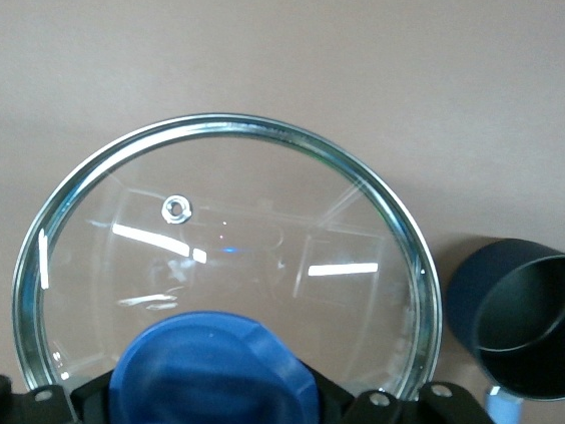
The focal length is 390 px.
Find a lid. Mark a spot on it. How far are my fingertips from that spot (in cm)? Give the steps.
Where the fingertips would meet: pixel (223, 363), depth: about 16.4 cm
Lid: pixel (240, 215), depth: about 45.0 cm
Ahead = object depth - fingertip depth = 45.0 - 16.4 = 28.6 cm
Right of the fingertips: about 0.3 cm
Down from the fingertips: about -6.4 cm
Total distance = sqrt(ahead^2 + right^2 + down^2) = sqrt(28.6^2 + 0.3^2 + (-6.4)^2) = 29.3 cm
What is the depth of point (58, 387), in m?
0.113
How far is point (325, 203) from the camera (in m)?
0.445
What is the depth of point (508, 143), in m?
0.456
